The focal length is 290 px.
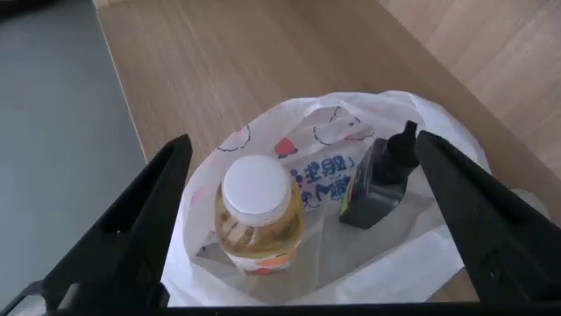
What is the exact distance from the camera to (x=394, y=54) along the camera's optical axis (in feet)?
1.556

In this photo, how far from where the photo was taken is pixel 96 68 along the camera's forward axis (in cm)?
136.0

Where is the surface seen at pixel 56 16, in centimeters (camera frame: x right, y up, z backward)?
(-117.5, 73.8, -152.2)

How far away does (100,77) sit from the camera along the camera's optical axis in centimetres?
133.4

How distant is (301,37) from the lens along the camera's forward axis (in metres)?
0.483

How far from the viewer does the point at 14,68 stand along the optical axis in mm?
1332

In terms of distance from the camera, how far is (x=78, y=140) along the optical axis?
3.852 ft

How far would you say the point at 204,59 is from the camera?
1.468 ft

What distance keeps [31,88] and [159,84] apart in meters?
1.289

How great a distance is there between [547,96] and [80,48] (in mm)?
1749

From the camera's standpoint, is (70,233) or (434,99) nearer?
(434,99)

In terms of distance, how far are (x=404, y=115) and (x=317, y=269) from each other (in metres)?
0.190

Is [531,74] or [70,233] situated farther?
[70,233]

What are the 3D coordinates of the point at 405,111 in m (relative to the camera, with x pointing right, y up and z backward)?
(0.136, 0.048, -0.306)

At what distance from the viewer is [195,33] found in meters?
0.474

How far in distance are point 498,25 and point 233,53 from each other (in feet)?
1.189

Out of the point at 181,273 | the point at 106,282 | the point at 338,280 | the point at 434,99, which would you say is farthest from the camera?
the point at 434,99

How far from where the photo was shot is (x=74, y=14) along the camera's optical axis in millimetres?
1536

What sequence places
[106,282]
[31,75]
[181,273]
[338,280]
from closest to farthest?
[106,282] < [181,273] < [338,280] < [31,75]

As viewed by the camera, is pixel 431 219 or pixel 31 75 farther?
pixel 31 75

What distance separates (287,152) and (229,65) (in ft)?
0.612

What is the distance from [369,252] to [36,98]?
1542mm

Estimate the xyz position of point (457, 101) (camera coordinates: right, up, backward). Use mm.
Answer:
(271, 82, -434)
